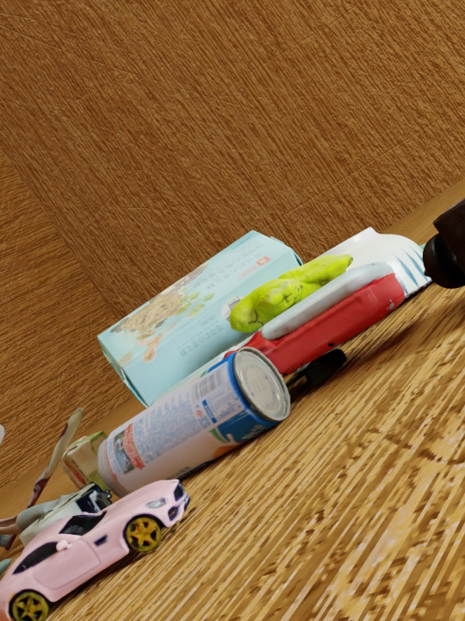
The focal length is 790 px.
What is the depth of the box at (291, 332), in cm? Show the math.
Edges: (179, 387), (365, 264)
Actual span ≈ 16.0 cm
Span in pixels = sqrt((365 - 179)^2 + (387 - 264)^2) = 223 px
Distance from the camera = focal length * actual span / span in pixels = 790 * 16.0 / 223 = 56.7 cm
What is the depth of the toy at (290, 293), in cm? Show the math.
Edges: (232, 328), (345, 254)
Actual span ≈ 10.4 cm
Span in pixels = sqrt((345 - 232)^2 + (328 - 254)^2) = 135 px
Distance from the camera = focal length * actual span / span in pixels = 790 * 10.4 / 135 = 60.9 cm
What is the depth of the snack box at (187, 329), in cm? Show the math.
Edges: (117, 375), (293, 250)
Actual span ≈ 18.1 cm
Span in pixels = sqrt((293 - 117)^2 + (375 - 250)^2) = 216 px
Distance from the camera = focal length * actual span / span in pixels = 790 * 18.1 / 216 = 66.2 cm
